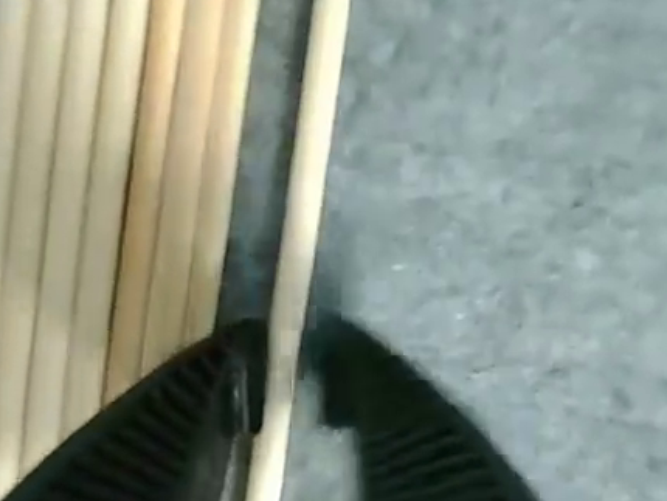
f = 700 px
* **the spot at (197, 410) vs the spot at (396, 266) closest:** The spot at (197, 410)
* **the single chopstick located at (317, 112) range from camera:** 4 in
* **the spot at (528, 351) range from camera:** 5 in
